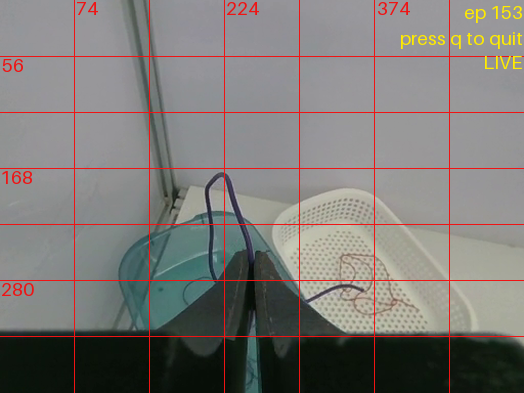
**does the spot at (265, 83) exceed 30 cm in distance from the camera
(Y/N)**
Y

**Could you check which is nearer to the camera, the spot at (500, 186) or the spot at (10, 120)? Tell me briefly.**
The spot at (10, 120), by the look of it.

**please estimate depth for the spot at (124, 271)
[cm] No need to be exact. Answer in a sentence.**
It's 66 cm away.

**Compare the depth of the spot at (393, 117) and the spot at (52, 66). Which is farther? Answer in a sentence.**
The farther one is the spot at (393, 117).

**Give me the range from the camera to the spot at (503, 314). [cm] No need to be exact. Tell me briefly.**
75 cm or so.

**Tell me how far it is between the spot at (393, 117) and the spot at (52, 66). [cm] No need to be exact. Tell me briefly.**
Approximately 50 cm.

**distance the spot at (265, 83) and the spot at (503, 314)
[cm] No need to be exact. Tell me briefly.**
Looks like 61 cm.

